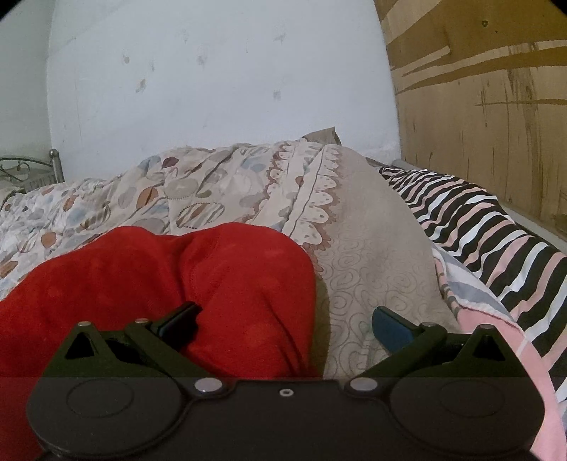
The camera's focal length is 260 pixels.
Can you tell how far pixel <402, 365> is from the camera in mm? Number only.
60

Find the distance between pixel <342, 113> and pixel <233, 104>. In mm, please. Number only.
562

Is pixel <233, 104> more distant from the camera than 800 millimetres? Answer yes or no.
Yes.

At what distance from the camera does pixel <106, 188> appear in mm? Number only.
527

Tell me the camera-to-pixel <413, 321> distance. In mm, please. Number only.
141

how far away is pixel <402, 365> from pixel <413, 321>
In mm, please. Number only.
94

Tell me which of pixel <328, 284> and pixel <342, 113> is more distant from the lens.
pixel <342, 113>

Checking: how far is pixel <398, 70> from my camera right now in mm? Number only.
965

